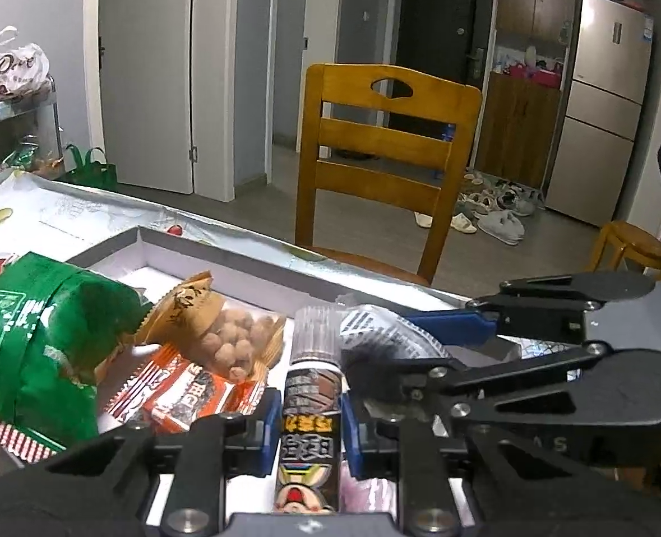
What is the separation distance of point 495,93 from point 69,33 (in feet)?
9.60

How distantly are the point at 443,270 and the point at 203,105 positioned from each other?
5.299 ft

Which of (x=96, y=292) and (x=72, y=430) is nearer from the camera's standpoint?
(x=72, y=430)

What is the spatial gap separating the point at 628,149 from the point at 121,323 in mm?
3267

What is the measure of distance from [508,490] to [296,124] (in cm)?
353.1

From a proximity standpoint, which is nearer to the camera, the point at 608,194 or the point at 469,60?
the point at 608,194

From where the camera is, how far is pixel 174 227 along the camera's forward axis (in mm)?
363

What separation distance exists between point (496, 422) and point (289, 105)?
3.34 meters

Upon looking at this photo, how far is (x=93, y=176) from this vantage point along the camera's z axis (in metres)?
1.40

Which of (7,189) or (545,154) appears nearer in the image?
(7,189)

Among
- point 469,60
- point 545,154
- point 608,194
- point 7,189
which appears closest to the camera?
point 7,189

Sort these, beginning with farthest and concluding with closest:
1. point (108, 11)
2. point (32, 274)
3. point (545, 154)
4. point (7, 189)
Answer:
point (545, 154)
point (108, 11)
point (7, 189)
point (32, 274)

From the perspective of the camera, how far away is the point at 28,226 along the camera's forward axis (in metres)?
0.39

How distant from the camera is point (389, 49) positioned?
3.51 meters

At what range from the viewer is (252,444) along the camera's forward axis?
9.6 centimetres

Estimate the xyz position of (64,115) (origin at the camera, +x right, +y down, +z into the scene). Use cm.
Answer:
(-102.9, -62.3, 131.3)

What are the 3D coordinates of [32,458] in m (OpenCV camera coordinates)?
(-0.125, 0.078, 0.128)

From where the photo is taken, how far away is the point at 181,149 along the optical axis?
7.851 ft

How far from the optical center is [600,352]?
0.13 m

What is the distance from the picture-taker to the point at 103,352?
18.3 centimetres

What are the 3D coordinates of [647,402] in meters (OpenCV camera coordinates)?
(0.100, 0.039, 0.097)

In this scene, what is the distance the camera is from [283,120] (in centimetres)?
318.6

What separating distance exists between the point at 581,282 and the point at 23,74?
1.40 metres
